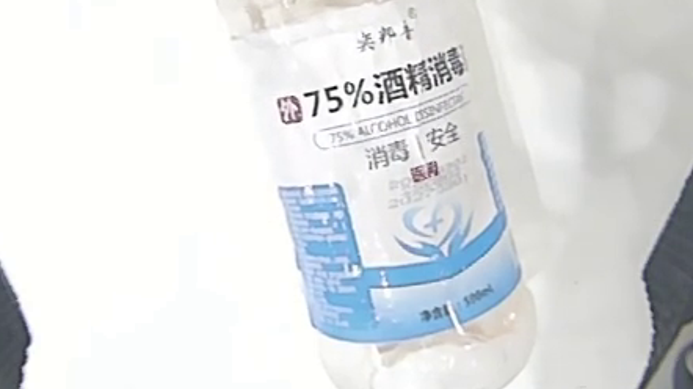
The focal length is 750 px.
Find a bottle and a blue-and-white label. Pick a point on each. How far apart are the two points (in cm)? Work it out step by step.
Bottle: at (351, 18), depth ≈ 18.5 cm
Blue-and-white label: at (380, 115), depth ≈ 18.9 cm
Gap across the image ≈ 2.5 cm
Depth gap = 18.9 − 18.5 = 0.4 cm
Straight-line distance = √(gap across the image² + depth gap²) = √(2.5² + 0.4²) = 2.5 cm
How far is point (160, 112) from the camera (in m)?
0.273
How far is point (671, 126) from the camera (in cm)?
23.8
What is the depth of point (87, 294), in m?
0.297
